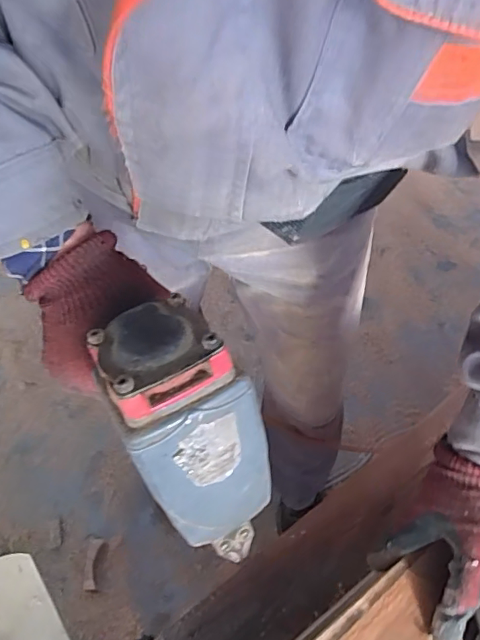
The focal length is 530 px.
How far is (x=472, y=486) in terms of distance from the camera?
0.40m

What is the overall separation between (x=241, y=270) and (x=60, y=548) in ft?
2.75

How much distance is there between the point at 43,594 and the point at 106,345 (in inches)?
18.66

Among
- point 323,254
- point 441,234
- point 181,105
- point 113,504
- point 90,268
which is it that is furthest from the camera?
point 441,234

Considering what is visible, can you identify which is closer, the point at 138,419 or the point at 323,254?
the point at 138,419

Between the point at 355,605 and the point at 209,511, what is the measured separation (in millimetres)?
173

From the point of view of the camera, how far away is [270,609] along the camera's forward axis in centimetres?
61.4

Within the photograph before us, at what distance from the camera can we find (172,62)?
225mm

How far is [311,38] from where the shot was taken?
24.2 cm

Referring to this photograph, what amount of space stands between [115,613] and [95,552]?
13.3 cm

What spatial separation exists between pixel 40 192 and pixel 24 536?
1.02m

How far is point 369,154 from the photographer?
1.041 ft

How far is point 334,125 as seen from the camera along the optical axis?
297mm

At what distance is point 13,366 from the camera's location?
1.35 m

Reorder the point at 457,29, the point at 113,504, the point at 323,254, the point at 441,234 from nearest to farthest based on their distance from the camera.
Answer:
1. the point at 457,29
2. the point at 323,254
3. the point at 113,504
4. the point at 441,234

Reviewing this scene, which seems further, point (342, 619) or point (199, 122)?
point (342, 619)

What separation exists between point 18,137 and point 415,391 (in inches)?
46.90

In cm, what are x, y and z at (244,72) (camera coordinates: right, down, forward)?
(0.2, -10.9, 24.5)

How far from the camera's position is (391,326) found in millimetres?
1458

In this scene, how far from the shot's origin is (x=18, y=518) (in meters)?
1.15

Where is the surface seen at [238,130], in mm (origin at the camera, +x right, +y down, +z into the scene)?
(0, -89, 260)

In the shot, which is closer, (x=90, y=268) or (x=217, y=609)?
(x=90, y=268)

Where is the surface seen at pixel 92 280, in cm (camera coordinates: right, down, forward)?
(-9.7, -2.5, 35.5)
